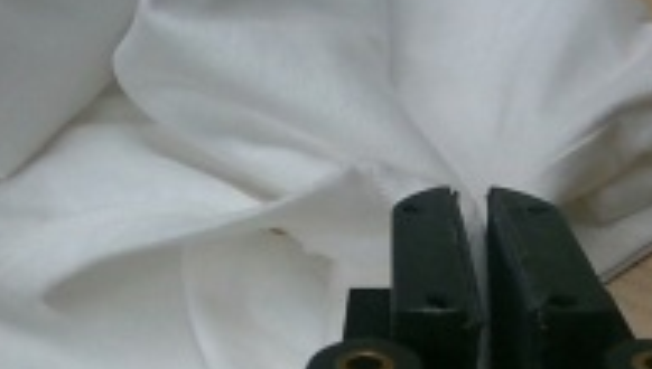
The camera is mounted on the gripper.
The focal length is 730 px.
Prompt: Which one's further back, point [294, 149] or point [18, 129]?
Response: point [18, 129]

Prompt: What is the distance between the camera and point [55, 219]? Use m.
Response: 0.198 m

Prompt: Is point [408, 8] or is point [411, 276] the farther one from the camera?
Response: point [408, 8]

